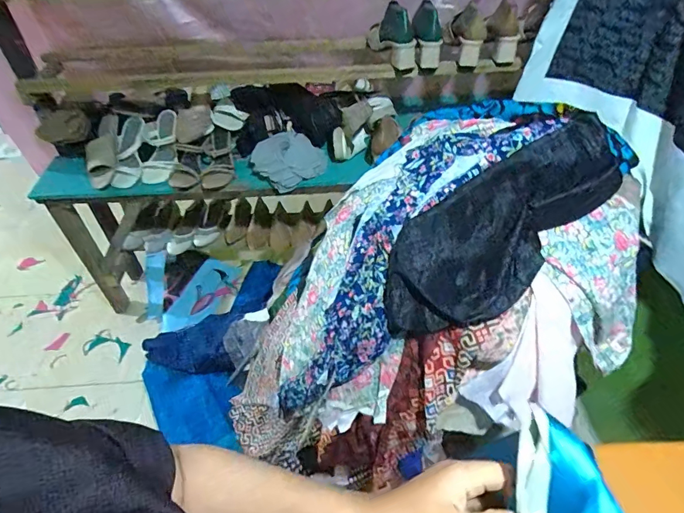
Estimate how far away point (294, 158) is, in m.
1.11
